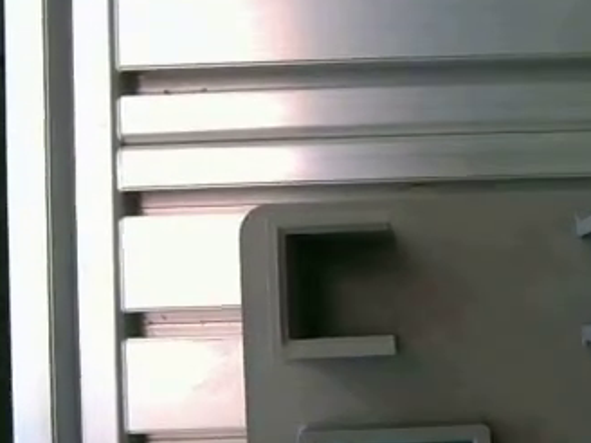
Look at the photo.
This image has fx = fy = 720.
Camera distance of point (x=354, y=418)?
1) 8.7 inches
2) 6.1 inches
1
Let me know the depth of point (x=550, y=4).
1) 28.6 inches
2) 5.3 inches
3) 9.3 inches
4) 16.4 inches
3
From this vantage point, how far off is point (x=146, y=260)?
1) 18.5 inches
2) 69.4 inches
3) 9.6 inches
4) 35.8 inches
3
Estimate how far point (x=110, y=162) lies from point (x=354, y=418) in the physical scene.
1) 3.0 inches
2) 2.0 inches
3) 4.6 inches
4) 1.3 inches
3
